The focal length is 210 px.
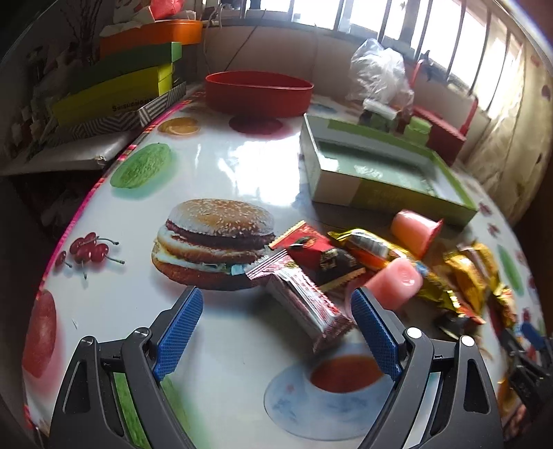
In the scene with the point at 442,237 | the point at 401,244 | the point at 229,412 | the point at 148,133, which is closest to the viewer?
the point at 229,412

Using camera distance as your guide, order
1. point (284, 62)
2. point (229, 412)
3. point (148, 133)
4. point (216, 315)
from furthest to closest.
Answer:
1. point (284, 62)
2. point (148, 133)
3. point (216, 315)
4. point (229, 412)

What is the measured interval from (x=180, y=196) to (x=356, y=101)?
0.488 m

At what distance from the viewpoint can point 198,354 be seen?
105mm

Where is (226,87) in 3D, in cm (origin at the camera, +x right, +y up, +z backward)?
(-7.8, 23.6, -28.3)

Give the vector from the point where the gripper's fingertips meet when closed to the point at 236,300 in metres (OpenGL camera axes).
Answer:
(-0.024, -0.009, -0.001)

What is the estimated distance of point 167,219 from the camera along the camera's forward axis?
6.40 inches

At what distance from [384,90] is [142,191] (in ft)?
1.666

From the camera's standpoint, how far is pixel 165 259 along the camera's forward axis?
0.141 meters

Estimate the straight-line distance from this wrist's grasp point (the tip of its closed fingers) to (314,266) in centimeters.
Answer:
3.0

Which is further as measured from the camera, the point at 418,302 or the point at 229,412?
the point at 418,302

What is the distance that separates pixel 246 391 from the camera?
9.5 centimetres

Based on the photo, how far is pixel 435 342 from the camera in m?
0.061

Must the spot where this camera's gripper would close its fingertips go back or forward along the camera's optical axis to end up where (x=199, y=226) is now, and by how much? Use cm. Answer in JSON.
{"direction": "forward", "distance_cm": 3.3}

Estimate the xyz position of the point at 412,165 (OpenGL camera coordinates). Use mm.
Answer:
(235, 114, -295)

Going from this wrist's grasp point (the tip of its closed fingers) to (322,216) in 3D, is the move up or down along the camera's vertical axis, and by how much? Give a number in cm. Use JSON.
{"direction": "up", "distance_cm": 4.9}

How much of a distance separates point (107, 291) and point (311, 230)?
0.165 m

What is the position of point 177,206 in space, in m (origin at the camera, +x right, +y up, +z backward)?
(-0.086, 0.023, -0.172)

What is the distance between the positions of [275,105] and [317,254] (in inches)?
11.01

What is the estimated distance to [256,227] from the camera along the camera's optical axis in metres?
0.170

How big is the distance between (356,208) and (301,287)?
115mm

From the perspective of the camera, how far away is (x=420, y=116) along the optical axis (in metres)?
0.384

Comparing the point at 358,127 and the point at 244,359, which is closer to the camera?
the point at 244,359

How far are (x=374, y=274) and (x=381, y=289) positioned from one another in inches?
1.35

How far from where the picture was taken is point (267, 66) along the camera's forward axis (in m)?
0.498

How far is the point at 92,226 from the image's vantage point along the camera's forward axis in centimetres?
14.3

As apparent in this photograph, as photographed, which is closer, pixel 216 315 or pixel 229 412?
pixel 229 412
